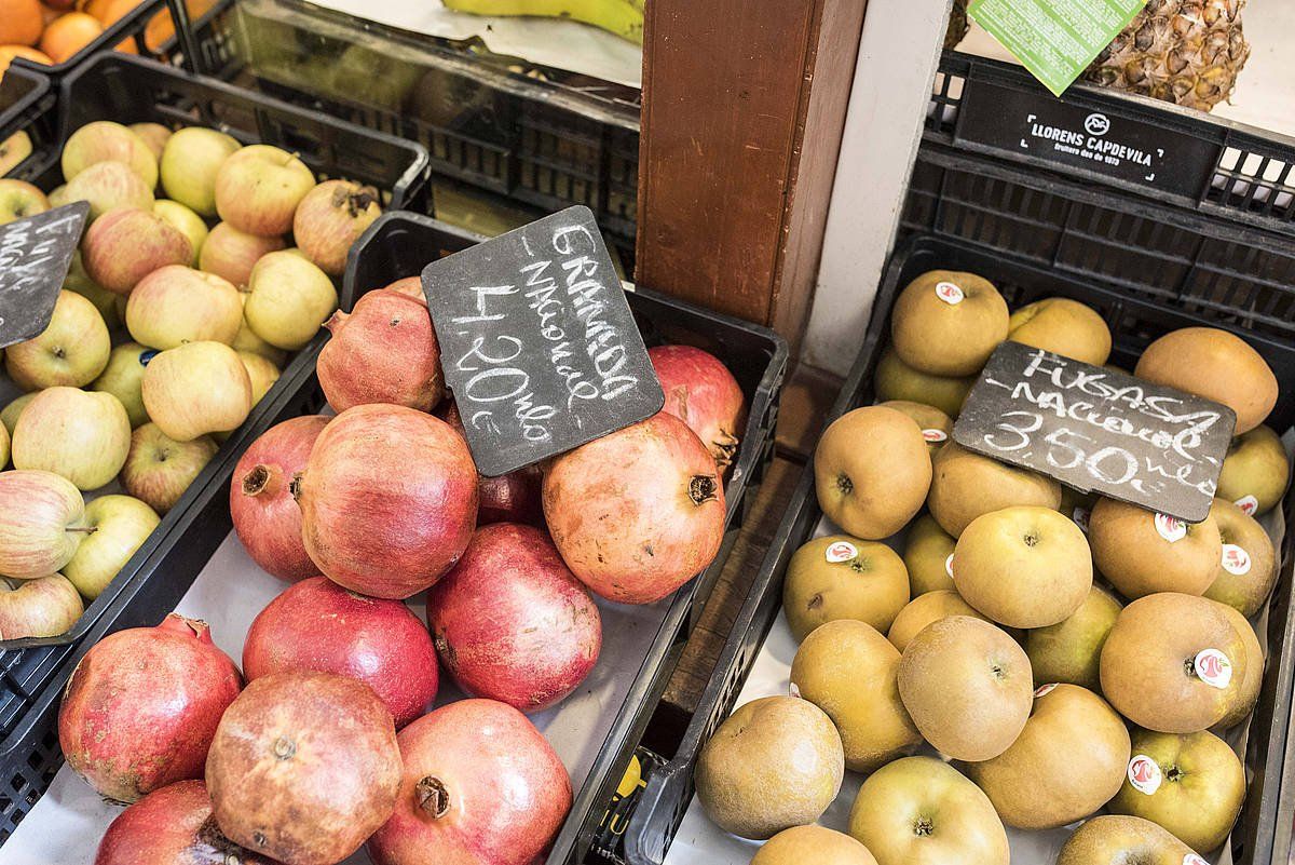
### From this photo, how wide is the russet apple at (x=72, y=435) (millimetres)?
It measures about 67 mm.

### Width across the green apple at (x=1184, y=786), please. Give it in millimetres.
It measures about 63 mm.

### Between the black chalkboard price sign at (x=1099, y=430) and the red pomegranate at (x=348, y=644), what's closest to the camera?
The nearer one is the red pomegranate.

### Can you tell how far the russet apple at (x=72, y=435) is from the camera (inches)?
33 in from the camera.

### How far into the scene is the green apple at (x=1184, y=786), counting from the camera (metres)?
Roughly 0.78 m.

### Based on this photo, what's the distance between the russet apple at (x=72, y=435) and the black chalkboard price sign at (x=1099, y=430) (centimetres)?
I get 60 cm.

